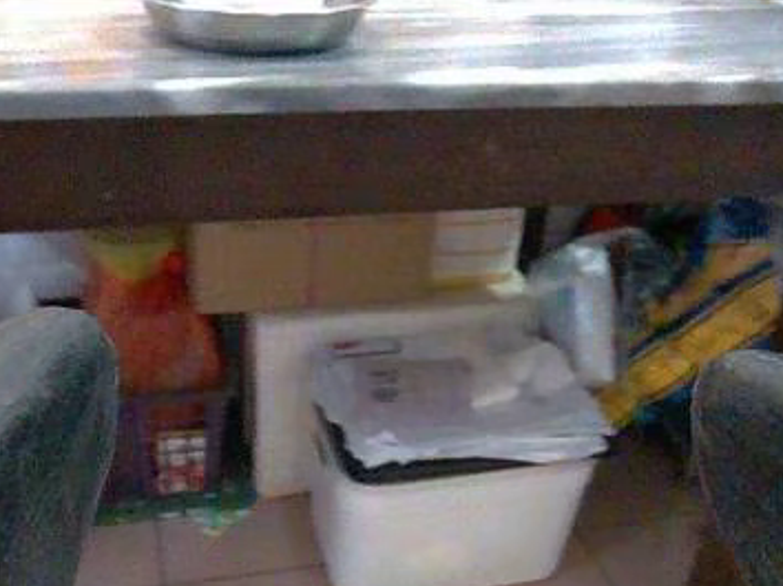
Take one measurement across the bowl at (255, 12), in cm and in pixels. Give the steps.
True span ≈ 12.9 cm
Edge pixels: (147, 12), (363, 12)
Span in pixels = 363 - 147 = 216 px
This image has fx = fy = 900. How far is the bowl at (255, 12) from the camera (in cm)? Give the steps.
Depth = focal length × true span / span in pixels = 900 × 12.9 / 216 = 53.8 cm
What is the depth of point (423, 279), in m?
1.125
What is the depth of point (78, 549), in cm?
9.0
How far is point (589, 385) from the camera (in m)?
1.089
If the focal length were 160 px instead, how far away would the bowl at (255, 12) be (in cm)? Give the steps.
Depth = focal length × true span / span in pixels = 160 × 12.9 / 216 = 9.6 cm
